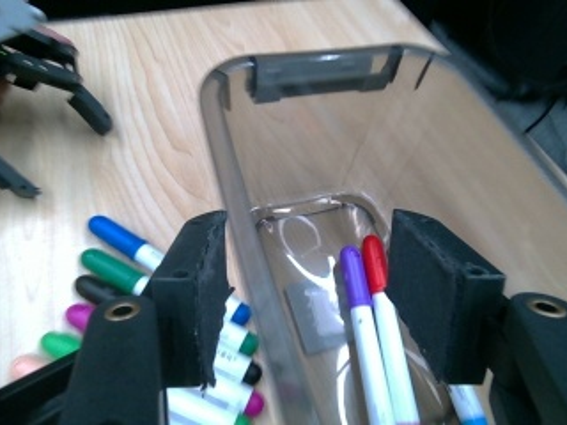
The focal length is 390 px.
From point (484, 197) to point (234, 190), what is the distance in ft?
0.53

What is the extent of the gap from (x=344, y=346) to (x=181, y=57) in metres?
0.33

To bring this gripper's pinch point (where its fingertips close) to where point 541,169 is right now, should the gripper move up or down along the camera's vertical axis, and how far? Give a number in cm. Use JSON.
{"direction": "up", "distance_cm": 2.9}

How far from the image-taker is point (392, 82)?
252 millimetres

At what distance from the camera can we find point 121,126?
34.4 centimetres

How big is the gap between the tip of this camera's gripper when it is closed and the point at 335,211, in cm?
21.2

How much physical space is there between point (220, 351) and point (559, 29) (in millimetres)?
1561

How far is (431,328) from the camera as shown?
3.15 inches

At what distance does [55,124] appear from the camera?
33.4 cm

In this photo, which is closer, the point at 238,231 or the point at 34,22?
the point at 238,231

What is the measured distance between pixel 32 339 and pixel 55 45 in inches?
8.68

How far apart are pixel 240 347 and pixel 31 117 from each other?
0.905 ft

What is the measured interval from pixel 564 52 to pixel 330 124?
1465 millimetres

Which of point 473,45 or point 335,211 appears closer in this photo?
point 335,211

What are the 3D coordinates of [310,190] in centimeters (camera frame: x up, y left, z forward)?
(1.9, -2.3, 33.0)

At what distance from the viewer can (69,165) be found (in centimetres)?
31.4

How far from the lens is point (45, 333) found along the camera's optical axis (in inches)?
9.48

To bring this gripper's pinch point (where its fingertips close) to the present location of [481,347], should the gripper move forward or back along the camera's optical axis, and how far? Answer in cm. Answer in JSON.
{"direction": "back", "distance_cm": 4.0}

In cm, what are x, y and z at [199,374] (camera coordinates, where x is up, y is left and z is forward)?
(-3.1, 1.6, 7.3)

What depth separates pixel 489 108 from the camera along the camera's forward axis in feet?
0.72

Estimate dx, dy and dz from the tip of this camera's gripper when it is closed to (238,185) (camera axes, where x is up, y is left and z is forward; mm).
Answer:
(18, 26, 52)

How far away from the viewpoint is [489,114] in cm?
21.8

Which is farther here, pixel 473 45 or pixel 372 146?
pixel 473 45

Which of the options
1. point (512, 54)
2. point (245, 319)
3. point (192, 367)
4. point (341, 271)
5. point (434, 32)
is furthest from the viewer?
point (434, 32)

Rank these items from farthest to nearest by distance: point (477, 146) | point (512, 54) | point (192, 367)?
point (512, 54), point (477, 146), point (192, 367)

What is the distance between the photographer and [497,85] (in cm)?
148.3

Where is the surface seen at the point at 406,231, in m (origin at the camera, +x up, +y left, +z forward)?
(-0.004, -0.029, 0.091)
